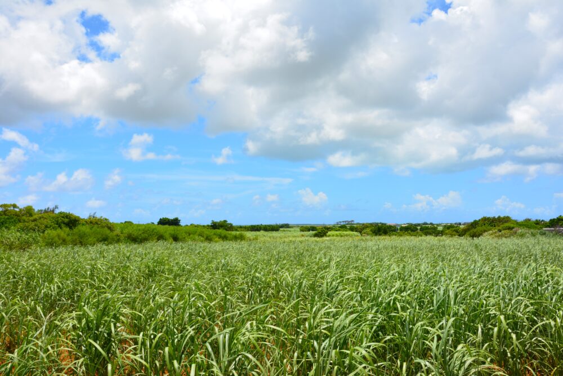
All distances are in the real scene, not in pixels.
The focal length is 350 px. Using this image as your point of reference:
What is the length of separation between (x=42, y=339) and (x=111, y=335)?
537 millimetres

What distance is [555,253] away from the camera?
29.4 ft

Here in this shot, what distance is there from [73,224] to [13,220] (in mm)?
3866

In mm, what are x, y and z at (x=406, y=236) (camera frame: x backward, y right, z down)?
(-27375, 9900, 3827)

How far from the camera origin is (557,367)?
3.03 m

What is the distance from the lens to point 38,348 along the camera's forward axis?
9.85ft

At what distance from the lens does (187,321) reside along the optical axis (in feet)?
10.9

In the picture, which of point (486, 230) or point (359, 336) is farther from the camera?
point (486, 230)

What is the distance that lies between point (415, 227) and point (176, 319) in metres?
36.2

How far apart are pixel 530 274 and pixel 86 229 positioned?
1645cm

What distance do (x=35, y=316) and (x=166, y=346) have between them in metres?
2.45

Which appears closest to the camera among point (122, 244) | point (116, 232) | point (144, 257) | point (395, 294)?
point (395, 294)

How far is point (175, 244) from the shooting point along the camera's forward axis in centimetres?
1353

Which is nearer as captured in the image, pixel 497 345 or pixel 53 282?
pixel 497 345

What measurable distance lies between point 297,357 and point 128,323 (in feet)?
5.95

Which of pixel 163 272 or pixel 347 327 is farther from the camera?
pixel 163 272

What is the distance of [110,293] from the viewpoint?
372cm

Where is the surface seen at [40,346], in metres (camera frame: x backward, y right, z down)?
(-3.10, -2.16, 1.42)

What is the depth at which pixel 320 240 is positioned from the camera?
19.4 meters

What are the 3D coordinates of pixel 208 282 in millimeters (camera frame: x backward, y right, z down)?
(-5227, -1100, 1419)

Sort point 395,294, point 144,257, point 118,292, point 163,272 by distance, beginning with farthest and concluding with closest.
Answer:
point 144,257, point 163,272, point 118,292, point 395,294

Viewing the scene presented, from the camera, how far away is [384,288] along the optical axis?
4250 millimetres

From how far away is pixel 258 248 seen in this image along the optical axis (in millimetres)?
10648
